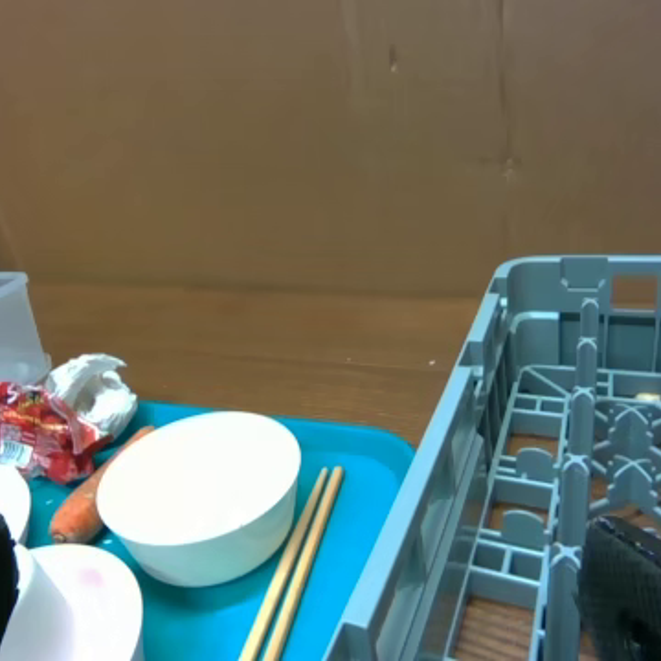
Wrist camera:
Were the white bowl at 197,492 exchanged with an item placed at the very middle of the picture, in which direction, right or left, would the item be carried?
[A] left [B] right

[A]

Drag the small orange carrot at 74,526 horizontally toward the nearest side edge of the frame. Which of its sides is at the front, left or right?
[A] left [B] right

[A]

